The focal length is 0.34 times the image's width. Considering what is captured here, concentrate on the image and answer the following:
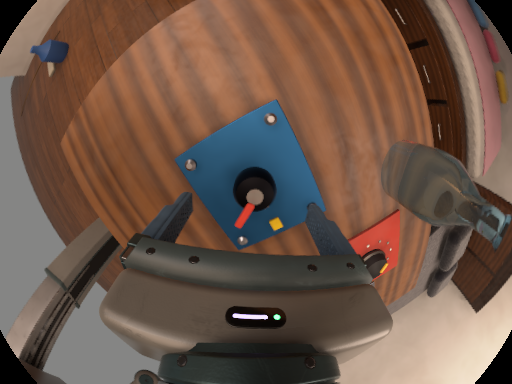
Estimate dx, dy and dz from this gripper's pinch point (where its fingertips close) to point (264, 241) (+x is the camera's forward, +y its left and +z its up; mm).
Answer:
(125, -19, -69)

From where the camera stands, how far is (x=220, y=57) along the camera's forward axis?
0.178m

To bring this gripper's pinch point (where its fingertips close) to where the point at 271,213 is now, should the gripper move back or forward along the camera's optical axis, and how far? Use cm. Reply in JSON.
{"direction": "forward", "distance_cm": 9.5}

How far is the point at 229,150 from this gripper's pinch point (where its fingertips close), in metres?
0.094

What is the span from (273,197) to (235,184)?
4.9 cm

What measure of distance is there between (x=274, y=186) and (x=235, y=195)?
4.9 cm

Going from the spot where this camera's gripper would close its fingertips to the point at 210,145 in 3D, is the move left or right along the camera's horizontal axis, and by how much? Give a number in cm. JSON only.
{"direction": "left", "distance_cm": 5.4}

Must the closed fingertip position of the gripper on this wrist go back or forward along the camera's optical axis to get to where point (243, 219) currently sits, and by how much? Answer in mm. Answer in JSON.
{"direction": "forward", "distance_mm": 47}

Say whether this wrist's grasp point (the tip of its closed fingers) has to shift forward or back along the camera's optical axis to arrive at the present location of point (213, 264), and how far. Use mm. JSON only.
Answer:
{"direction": "back", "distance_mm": 98}

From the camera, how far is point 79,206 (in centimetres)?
115.1

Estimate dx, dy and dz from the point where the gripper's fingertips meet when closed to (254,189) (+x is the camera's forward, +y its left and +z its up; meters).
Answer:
(0.043, -0.003, 0.018)

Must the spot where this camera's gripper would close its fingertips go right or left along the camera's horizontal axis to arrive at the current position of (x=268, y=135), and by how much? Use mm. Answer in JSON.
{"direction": "right", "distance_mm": 21}

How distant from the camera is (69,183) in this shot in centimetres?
104.9

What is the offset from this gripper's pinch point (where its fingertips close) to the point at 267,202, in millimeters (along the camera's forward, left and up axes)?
(52, -19, 2)

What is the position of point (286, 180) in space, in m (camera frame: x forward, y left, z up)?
(0.238, -0.042, 0.016)

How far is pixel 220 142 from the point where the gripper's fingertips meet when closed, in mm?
103

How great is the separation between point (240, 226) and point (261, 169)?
0.076 meters

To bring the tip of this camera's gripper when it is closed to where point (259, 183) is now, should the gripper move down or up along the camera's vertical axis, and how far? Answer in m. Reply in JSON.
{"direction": "up", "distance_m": 0.025}

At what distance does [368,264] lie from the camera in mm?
283

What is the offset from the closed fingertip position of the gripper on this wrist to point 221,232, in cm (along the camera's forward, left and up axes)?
(11.6, 5.2, -5.2)
